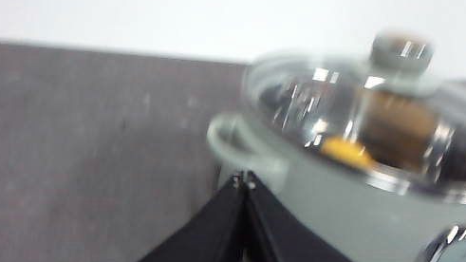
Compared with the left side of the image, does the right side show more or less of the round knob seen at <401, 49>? More
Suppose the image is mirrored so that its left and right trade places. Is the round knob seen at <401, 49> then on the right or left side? Left
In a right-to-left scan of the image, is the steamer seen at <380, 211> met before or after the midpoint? Before
